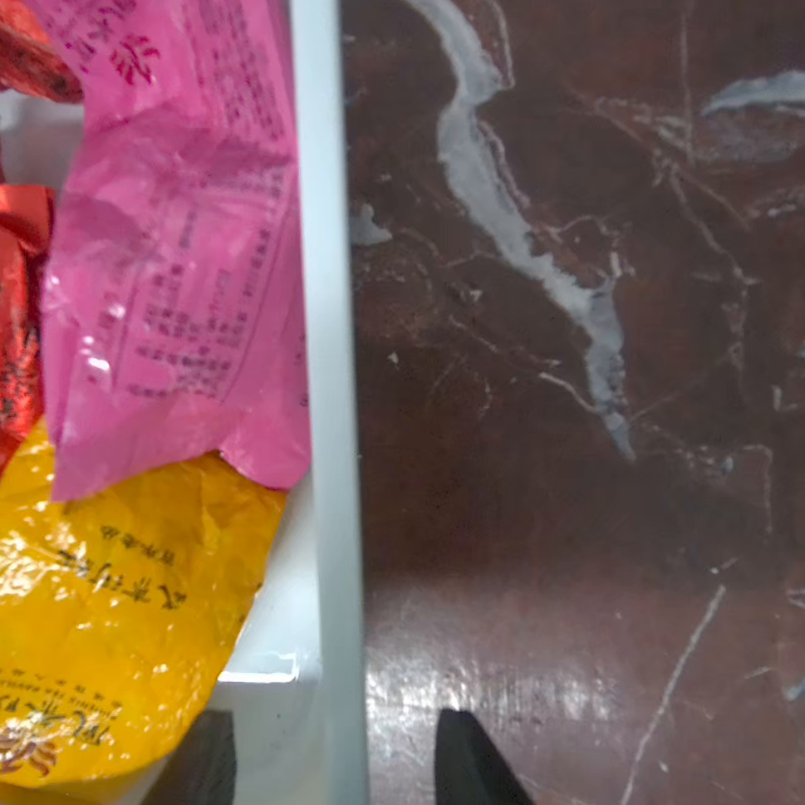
In the photo, do the fingertips sit to the right or to the left of the magenta bag at (170, 304)?
right

Looking at the picture, is the magenta bag at (170, 304) down or up from the yellow tea bag at (71, 657)? Just say which.
up

Would moving the yellow tea bag at (71, 657) left or right bring it to the horizontal centre of the image?
right

